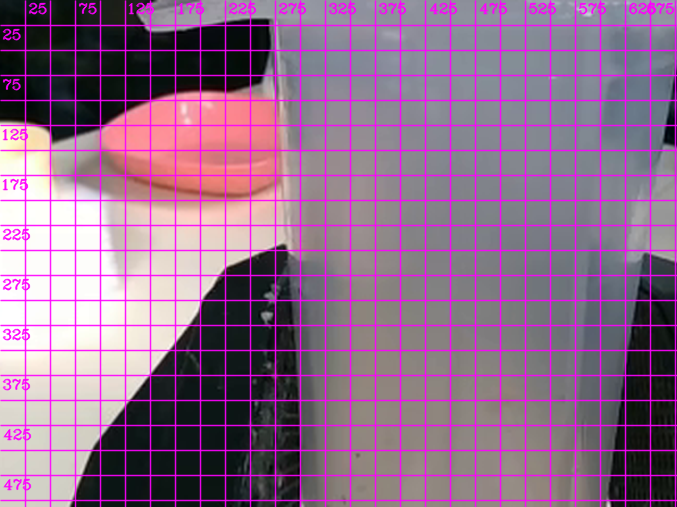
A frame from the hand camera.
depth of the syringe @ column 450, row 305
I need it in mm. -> 73 millimeters
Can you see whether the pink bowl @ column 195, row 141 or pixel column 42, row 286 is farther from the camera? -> The pink bowl @ column 195, row 141
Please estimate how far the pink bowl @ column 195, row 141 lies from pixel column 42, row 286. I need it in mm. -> 251 millimeters
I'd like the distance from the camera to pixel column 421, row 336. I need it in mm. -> 74 millimeters
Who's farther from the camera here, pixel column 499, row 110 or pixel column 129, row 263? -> Pixel column 129, row 263
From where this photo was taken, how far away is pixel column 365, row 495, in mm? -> 84 millimeters
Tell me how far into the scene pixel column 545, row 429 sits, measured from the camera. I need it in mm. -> 78 millimeters
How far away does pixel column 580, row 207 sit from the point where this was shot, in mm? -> 70 millimeters
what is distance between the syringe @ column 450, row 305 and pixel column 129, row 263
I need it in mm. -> 438 millimeters
